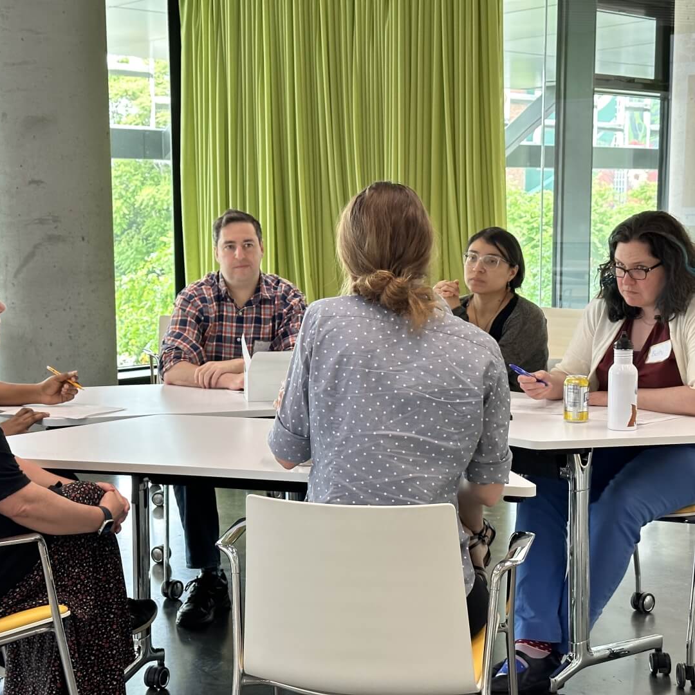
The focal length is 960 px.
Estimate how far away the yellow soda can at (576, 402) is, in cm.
285.0
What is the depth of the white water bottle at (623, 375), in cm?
269.9
